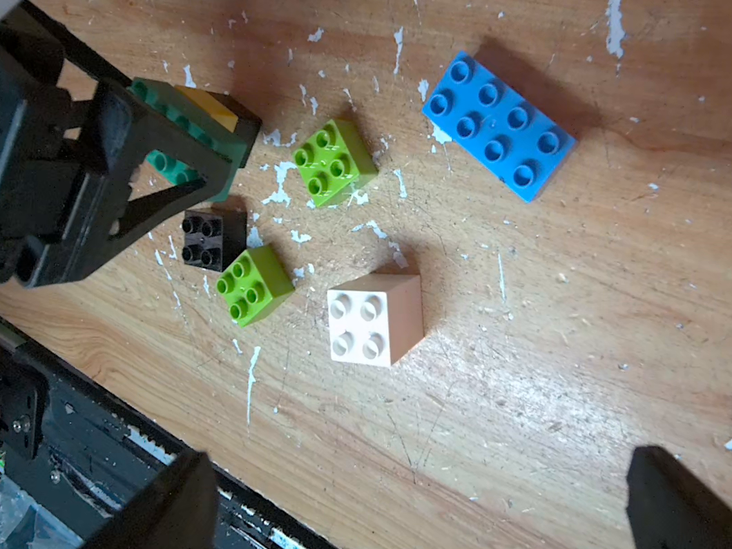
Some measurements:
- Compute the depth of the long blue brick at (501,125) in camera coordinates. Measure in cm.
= 20.0
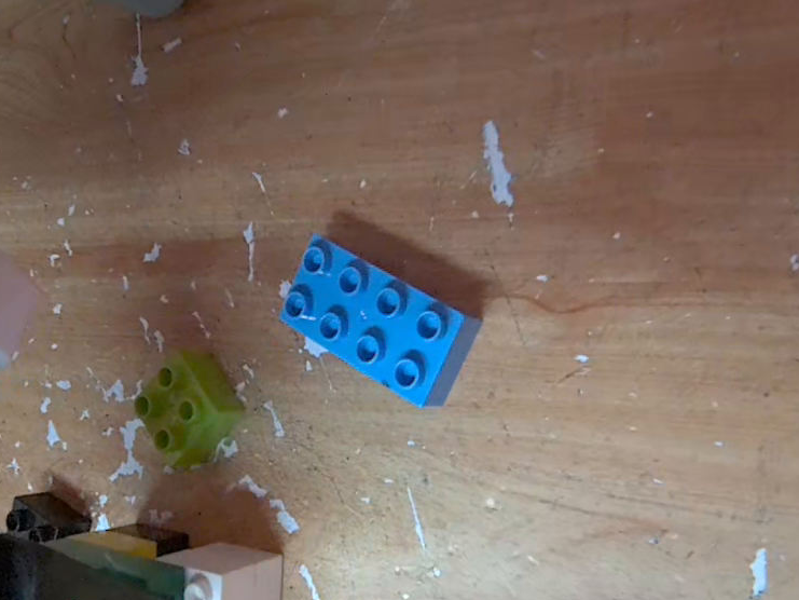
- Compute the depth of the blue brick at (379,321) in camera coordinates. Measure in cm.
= 24.1
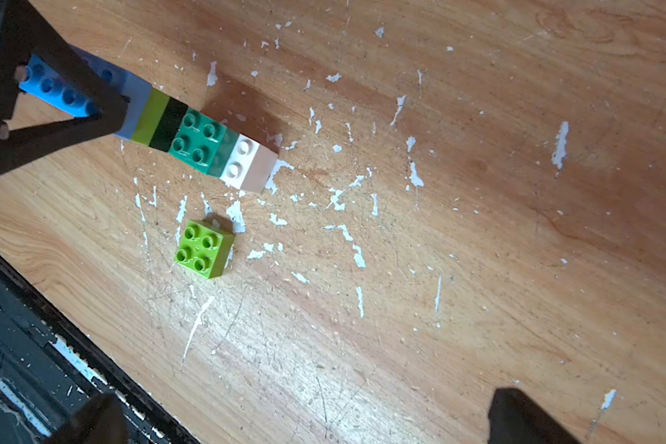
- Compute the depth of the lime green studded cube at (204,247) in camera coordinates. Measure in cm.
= 28.7
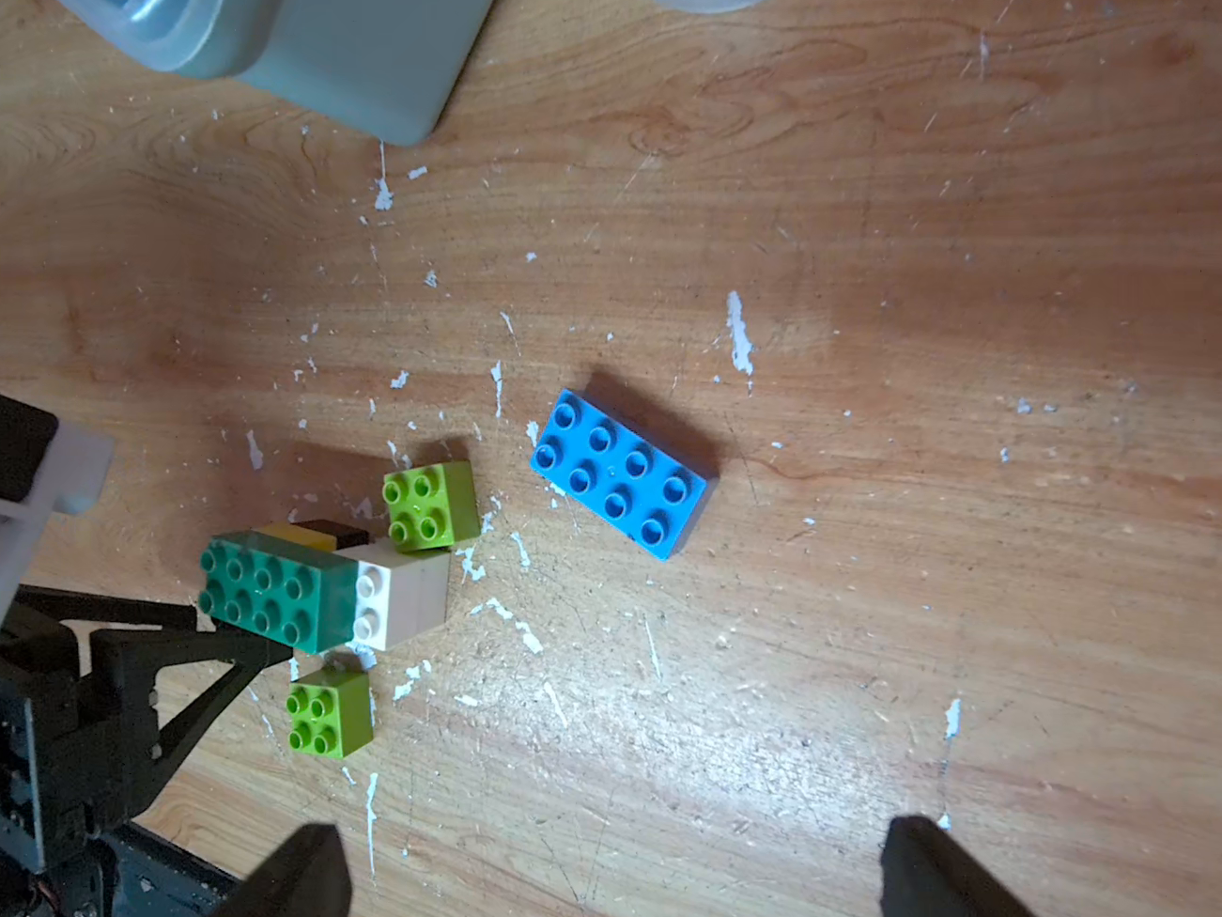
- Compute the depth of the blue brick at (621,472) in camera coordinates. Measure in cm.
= 22.7
